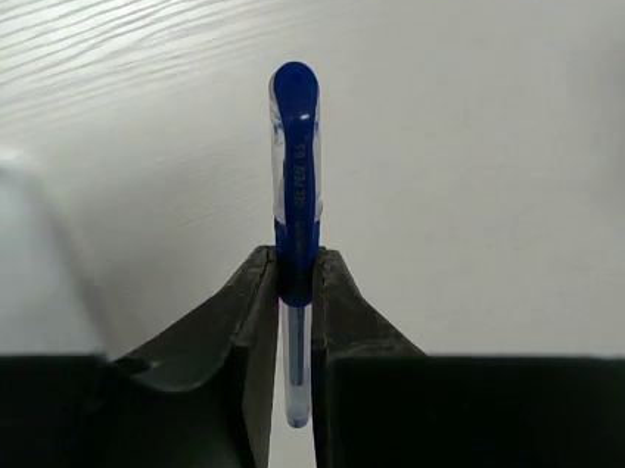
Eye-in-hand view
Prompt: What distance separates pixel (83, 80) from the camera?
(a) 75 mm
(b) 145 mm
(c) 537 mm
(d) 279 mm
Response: d

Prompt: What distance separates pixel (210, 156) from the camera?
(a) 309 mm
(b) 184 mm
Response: a

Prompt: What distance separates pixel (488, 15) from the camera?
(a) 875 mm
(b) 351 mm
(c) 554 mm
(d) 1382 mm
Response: b

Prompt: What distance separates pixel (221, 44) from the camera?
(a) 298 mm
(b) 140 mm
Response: a

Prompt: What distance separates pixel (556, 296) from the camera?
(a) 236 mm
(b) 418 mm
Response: b

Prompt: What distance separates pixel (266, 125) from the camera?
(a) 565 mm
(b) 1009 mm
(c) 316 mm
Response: c

